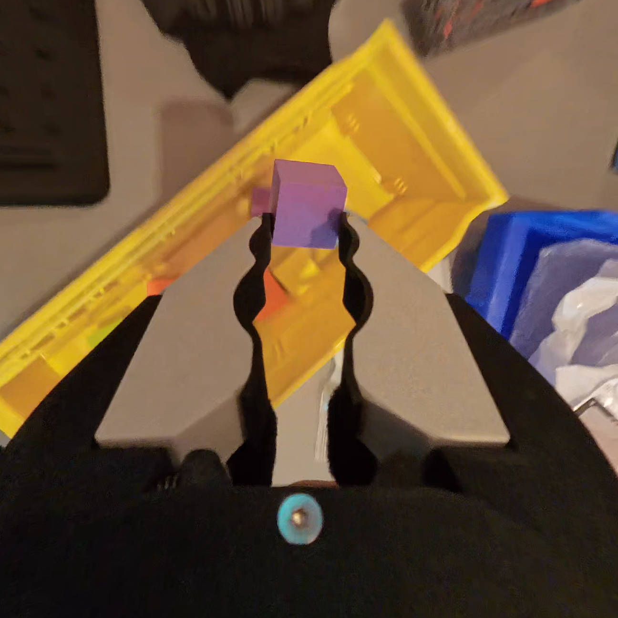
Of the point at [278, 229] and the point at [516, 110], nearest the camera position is the point at [278, 229].
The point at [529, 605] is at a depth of 2 inches.
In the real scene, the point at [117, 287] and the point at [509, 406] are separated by 8 inches, point to point.
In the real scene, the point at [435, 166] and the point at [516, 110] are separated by 6 inches, point to point.
